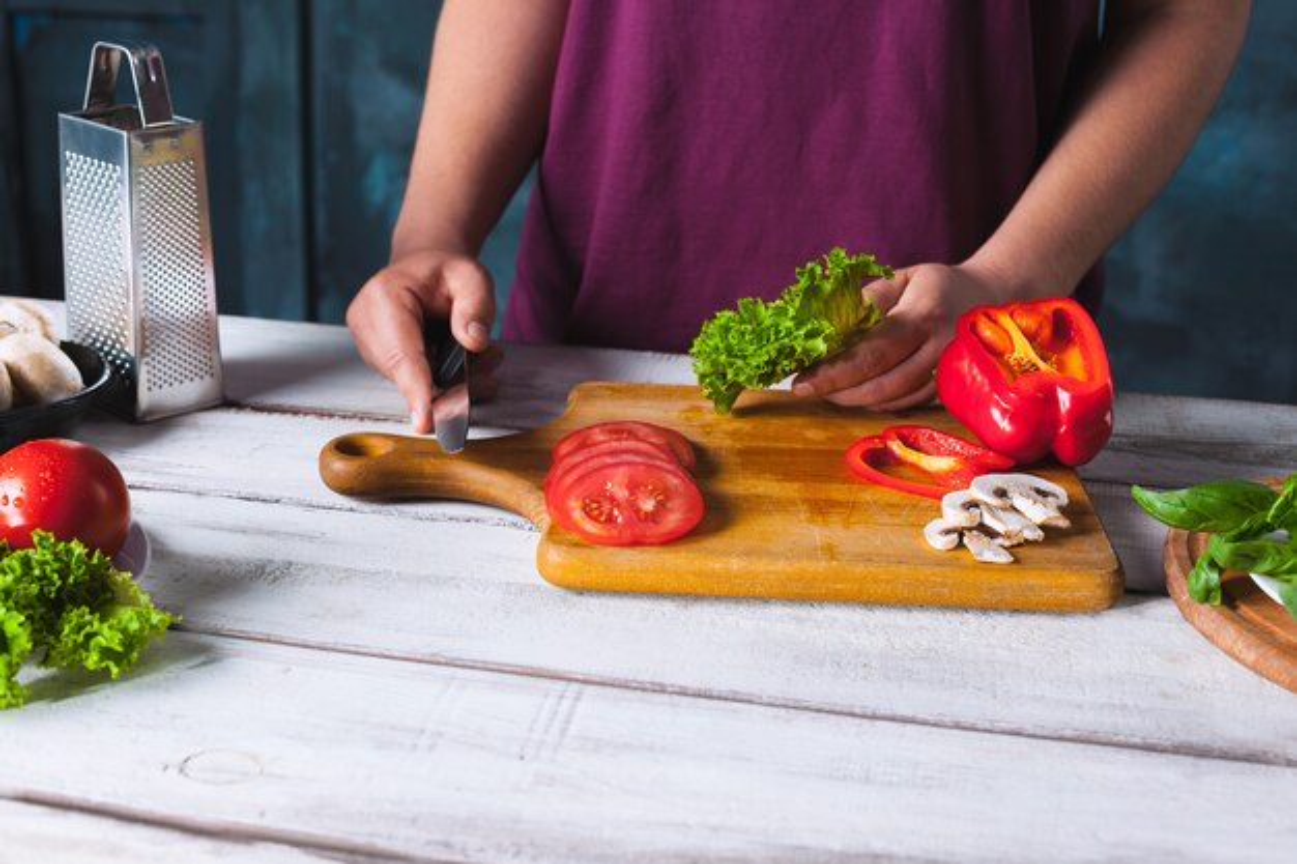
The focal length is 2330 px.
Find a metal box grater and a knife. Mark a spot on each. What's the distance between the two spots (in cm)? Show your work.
Metal box grater: pixel (137, 237), depth ≈ 125.6 cm
Knife: pixel (450, 388), depth ≈ 126.4 cm
Offset in the image plane ≈ 18.7 cm
Depth offset = 126.4 - 125.6 = 0.8 cm
Distance = √(offset in the image plane² + depth offset²) = √(18.7² + 0.8²) = 18.7 cm
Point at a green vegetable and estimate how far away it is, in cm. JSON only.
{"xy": [786, 328], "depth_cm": 125.4}
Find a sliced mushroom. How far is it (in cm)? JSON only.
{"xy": [1024, 496], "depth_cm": 114.6}
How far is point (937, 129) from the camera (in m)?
1.455
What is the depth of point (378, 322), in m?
1.316
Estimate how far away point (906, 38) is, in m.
1.431
